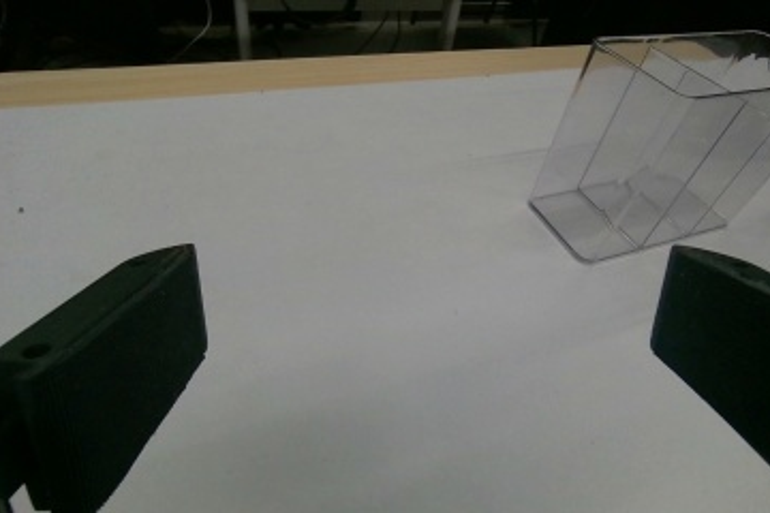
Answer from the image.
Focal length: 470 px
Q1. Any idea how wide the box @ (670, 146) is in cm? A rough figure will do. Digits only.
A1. 16

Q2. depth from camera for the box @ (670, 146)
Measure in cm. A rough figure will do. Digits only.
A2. 21

